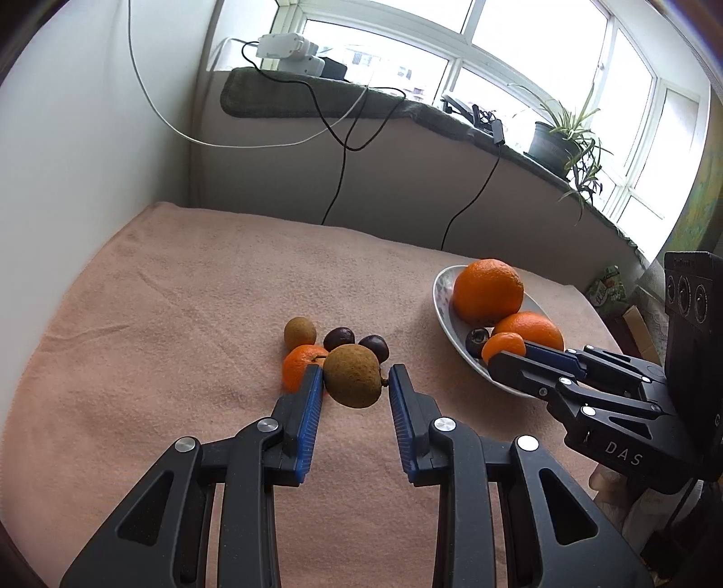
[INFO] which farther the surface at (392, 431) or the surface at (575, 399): the surface at (392, 431)
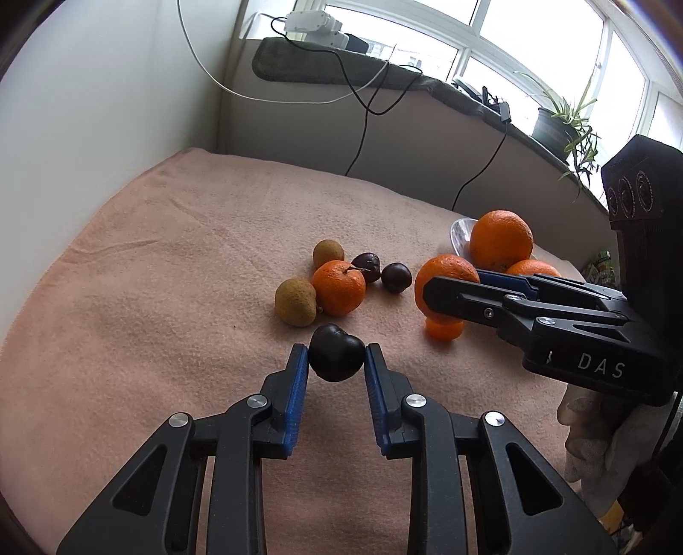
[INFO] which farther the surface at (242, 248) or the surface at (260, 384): the surface at (242, 248)
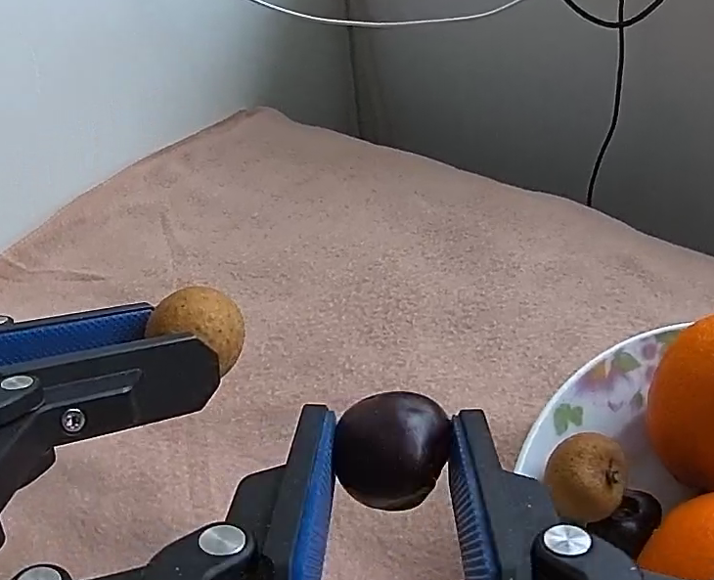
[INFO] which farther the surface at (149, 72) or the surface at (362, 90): the surface at (362, 90)
